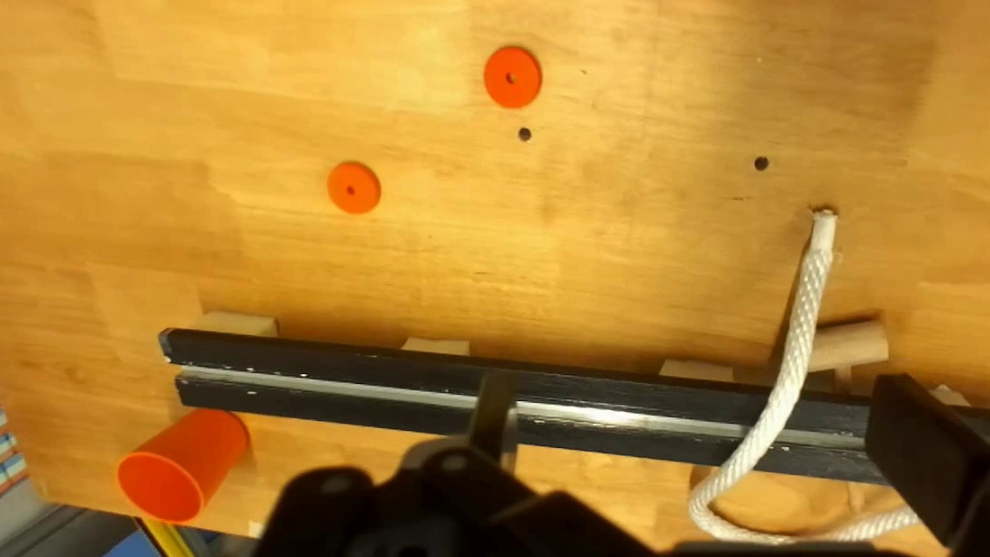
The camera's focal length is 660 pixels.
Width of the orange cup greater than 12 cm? No.
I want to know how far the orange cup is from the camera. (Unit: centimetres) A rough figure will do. 58 cm.
